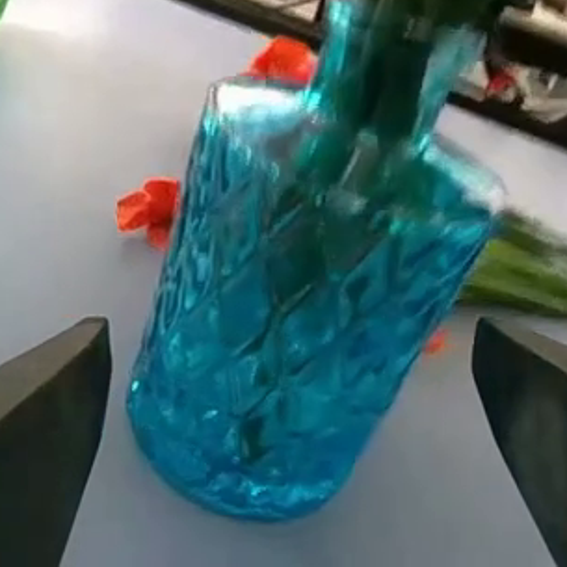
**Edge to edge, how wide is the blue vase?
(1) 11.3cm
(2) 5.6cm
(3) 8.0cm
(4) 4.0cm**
2

